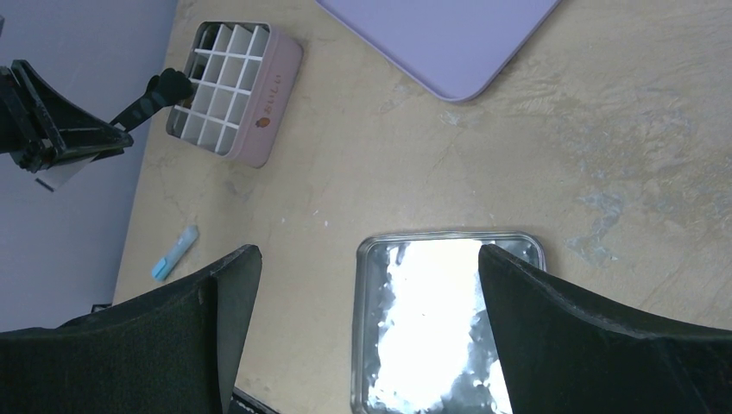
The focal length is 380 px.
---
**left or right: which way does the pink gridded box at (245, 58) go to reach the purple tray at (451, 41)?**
Right.

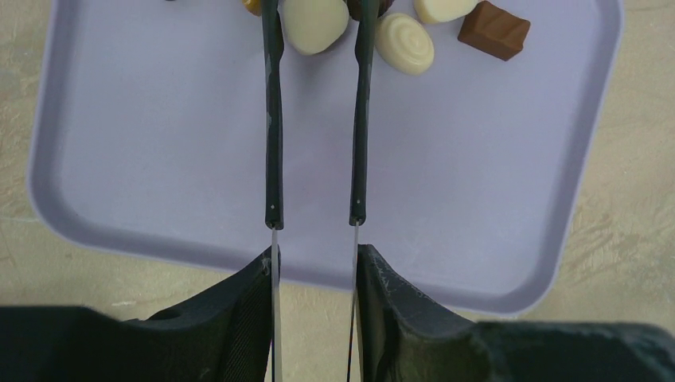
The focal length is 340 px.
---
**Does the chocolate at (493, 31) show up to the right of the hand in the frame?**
Yes.

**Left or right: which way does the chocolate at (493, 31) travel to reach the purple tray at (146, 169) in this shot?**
Left.

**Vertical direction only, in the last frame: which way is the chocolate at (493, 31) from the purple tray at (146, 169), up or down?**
Up.

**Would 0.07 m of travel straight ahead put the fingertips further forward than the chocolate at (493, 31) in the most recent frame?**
No.

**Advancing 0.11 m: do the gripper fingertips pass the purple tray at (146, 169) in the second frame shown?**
Yes.

